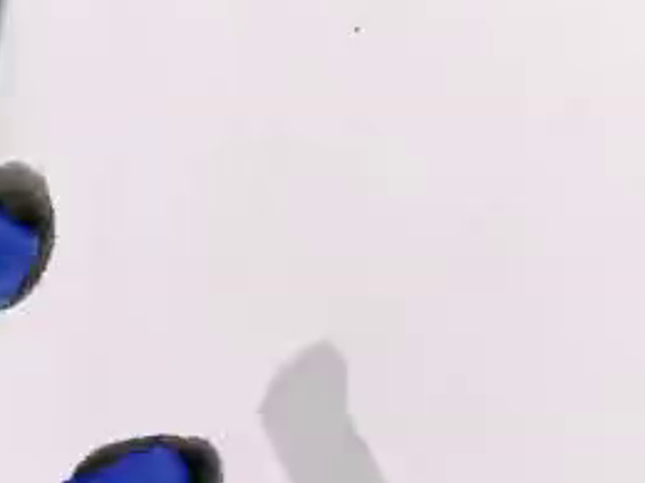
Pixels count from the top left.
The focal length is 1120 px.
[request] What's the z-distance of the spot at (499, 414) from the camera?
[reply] 12.4 centimeters
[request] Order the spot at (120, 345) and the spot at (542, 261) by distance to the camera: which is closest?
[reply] The spot at (542, 261)
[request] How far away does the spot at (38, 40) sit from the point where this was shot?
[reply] 25.8 centimeters
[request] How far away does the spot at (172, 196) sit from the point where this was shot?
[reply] 19.4 centimeters
